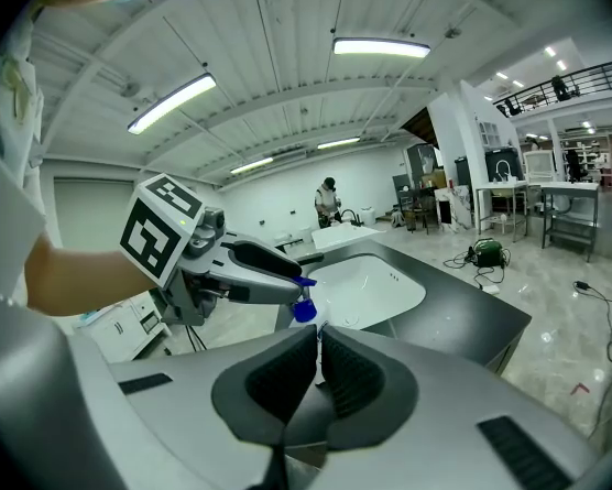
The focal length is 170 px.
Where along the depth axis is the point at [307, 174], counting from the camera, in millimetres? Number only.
4603
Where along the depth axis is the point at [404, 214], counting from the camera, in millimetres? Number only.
3691
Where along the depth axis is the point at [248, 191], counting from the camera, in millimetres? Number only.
4701
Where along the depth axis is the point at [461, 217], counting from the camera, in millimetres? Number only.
2215
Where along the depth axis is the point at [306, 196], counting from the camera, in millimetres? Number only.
4707
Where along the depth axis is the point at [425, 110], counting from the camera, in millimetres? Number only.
2779
